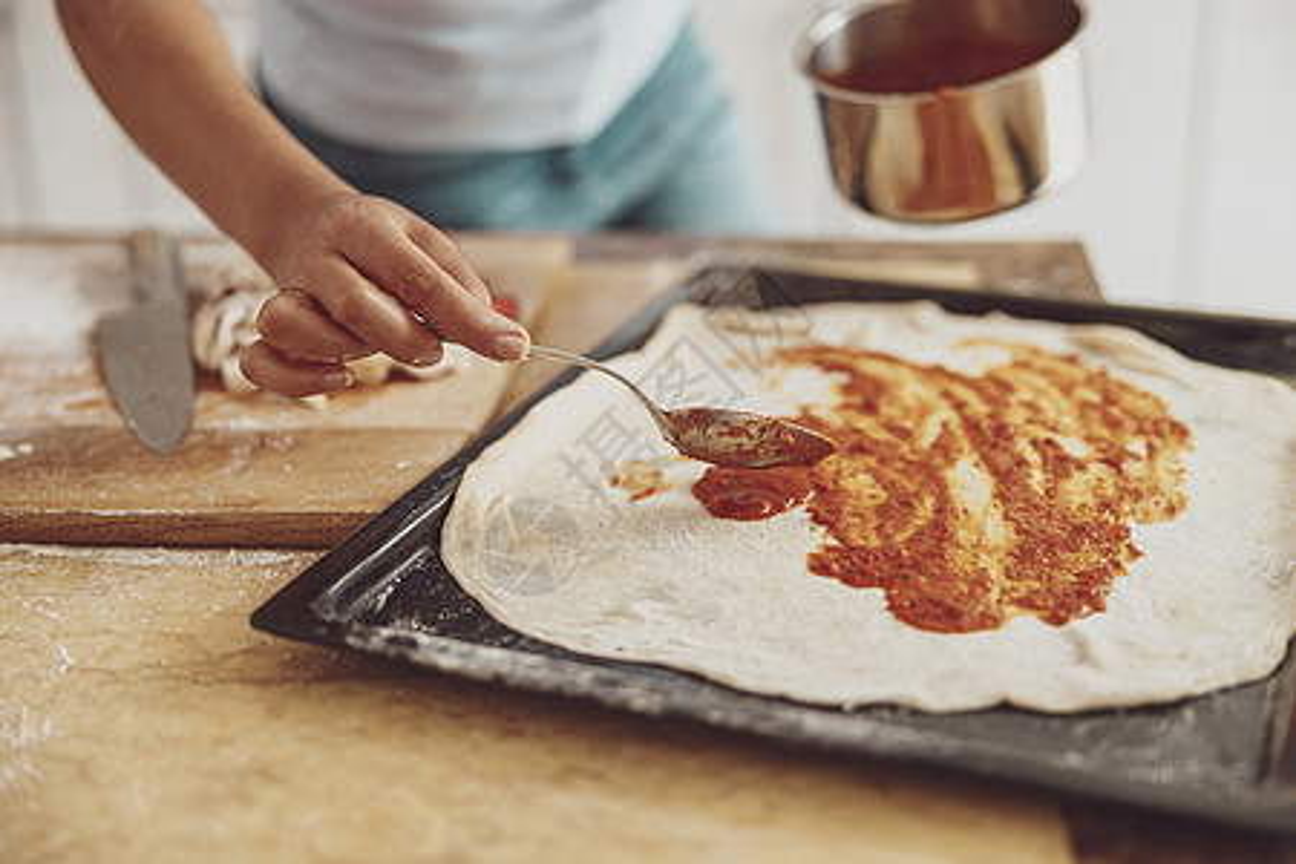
<question>Report the depth value at the surface at <747, 491>.</question>
<answer>about 80.1 centimetres</answer>
<question>Estimate how far from the lens the metal spoon at pixel <718, 427> is.</question>
<answer>about 81.3 centimetres</answer>
<question>Work out whether the surface at <122, 612> or the surface at <1121, 370> is the more distant one.</question>
<answer>the surface at <1121, 370></answer>
<question>What distance is the surface at <894, 473> from the camera at?</question>
<answer>about 81.4 centimetres</answer>
